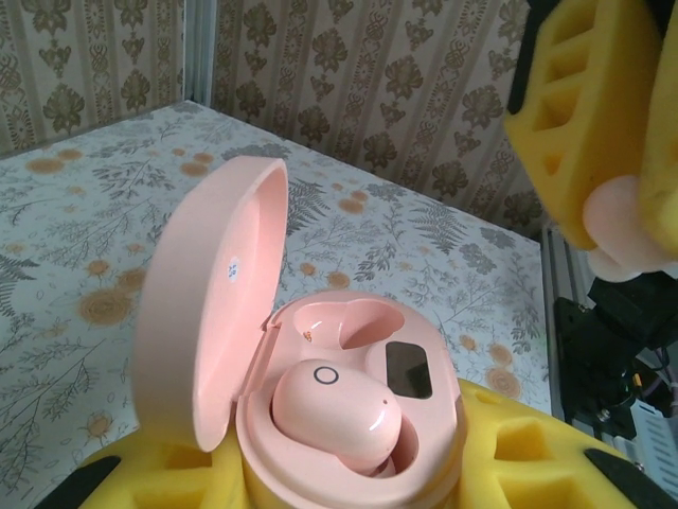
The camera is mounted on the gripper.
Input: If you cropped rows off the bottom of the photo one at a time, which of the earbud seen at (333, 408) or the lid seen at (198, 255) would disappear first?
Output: the earbud
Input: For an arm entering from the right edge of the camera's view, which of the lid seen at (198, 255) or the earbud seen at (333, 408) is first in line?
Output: the earbud
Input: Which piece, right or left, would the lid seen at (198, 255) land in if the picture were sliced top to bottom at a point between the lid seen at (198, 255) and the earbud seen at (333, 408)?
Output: left
